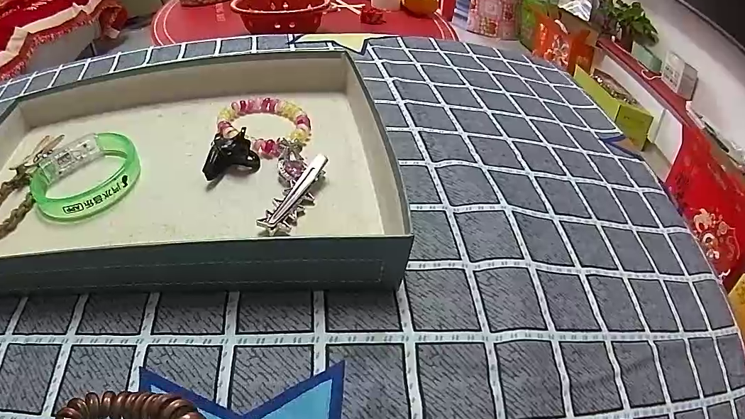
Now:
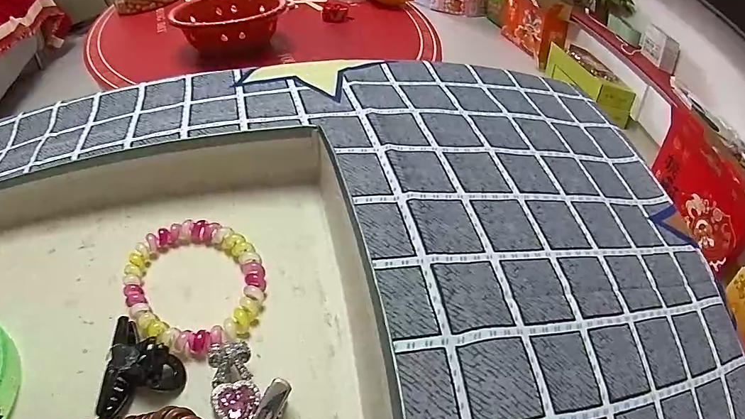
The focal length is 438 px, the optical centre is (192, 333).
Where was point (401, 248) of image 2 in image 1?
[399, 123]
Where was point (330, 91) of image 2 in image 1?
[359, 50]
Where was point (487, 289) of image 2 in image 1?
[457, 146]
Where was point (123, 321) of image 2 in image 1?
[219, 135]
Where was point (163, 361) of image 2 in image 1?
[247, 154]
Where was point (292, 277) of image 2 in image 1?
[327, 128]
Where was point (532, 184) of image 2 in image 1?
[499, 106]
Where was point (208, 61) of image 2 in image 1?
hidden
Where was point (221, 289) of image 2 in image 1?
[280, 131]
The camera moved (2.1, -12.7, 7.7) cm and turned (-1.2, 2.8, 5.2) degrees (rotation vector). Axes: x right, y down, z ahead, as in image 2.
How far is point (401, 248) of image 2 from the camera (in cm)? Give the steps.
In image 1: (399, 123)
Lens distortion: too large to triangulate
Depth ~ 18.7 cm
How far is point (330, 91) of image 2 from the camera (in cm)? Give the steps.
In image 1: (359, 50)
Lens distortion: too large to triangulate
Depth ~ 26.7 cm
